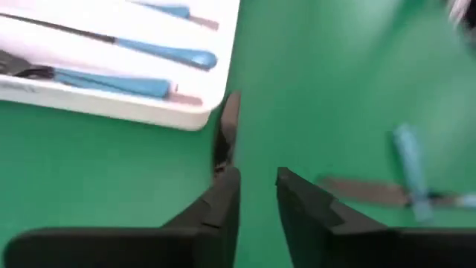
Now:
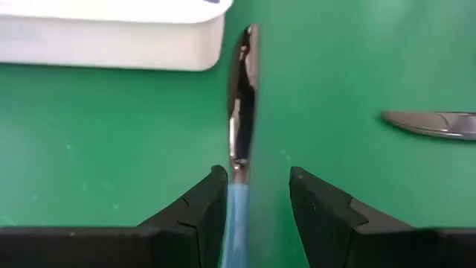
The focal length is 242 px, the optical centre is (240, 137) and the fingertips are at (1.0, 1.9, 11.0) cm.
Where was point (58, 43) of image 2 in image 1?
[87, 104]
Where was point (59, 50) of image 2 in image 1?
[86, 107]
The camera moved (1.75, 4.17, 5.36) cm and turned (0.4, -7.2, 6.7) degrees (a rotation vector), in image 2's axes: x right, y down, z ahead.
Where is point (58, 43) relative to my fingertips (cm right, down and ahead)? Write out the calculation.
Same point in image 1: (87, 104)
Lens distortion: small
Corrected for the turn = (87, 104) rotated by (-0.4, 7.2, -6.7) degrees = (124, 123)
Shift in y = 123 - 43 = 80 px
Pixels from centre = 123 - 137 = -14 px
Depth = (focal length * move down - pixels from centre * move ahead) / shift = (242 * 4.17 - (-14) * 5.36) / 80 = (1009.14 - (-75.04)) / 80 = 1084.18 / 80 = 13.6 cm
Right of the camera ~ -10.4 cm
Down from the camera ~ -5.3 cm
Offset = (right, down, depth) - fingertips = (-10.4, -5.3, 13.6) - (1.0, 1.9, 11.0) = (-11.4, -7.2, 2.6) cm
Between the fingers? no
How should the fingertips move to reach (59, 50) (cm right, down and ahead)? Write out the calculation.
Same point in image 1: (86, 107)
Lens distortion: small
Corrected for the turn = (86, 107) rotated by (-0.4, 7.2, -6.7) degrees = (124, 126)
Shift in y = 126 - 50 = 76 px
Pixels from centre = 126 - 137 = -11 px
Depth = (focal length * move down - pixels from centre * move ahead) / shift = (242 * 4.17 - (-11) * 5.36) / 76 = (1009.14 - (-58.96)) / 76 = 1068.1 / 76 = 14.1 cm
Right of the camera ~ -10.7 cm
Down from the camera ~ -5.1 cm
Offset = (right, down, depth) - fingertips = (-10.7, -5.1, 14.1) - (1.0, 1.9, 11.0) = (-11.7, -7.0, 3.1) cm
Between the fingers? no
